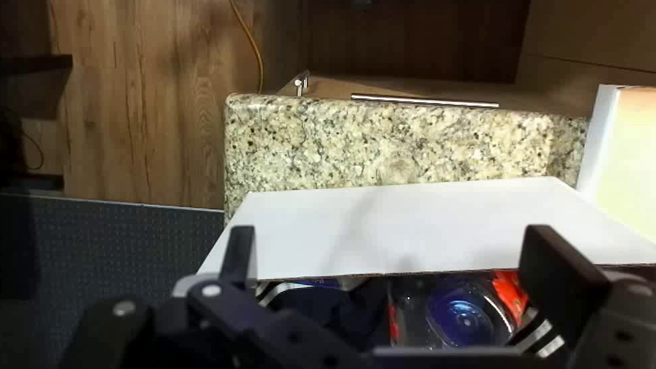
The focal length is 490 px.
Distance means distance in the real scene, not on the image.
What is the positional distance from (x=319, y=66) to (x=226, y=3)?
1.049 feet

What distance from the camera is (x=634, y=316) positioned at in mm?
109

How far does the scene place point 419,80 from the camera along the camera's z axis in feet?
4.410

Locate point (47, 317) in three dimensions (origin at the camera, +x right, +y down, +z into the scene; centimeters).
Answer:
(-101.1, 47.7, 170.1)

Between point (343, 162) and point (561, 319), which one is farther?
point (343, 162)

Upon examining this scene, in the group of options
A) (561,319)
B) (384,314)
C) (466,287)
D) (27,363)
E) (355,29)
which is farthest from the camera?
(27,363)

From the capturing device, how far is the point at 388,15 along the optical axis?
55.01 inches

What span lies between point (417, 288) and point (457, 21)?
1102 mm

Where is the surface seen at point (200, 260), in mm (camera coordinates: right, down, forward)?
(-429, 255, 1615)

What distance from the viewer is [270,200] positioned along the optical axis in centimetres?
60.0

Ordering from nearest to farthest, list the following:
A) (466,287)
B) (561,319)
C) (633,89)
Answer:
(561,319), (466,287), (633,89)

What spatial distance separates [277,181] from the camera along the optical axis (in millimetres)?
648

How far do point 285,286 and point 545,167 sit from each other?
355 millimetres

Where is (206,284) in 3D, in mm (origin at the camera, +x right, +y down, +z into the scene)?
(-29, 24, 115)

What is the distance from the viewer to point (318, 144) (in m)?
0.633

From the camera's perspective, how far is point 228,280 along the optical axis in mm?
122

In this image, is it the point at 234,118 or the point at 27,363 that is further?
the point at 27,363

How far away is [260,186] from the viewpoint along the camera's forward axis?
65.1cm

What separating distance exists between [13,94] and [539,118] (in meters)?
1.541

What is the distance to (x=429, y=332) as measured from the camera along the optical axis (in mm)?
488

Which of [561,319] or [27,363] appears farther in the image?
[27,363]

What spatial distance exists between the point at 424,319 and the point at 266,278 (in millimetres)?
179

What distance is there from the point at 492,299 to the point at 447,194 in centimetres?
21.2
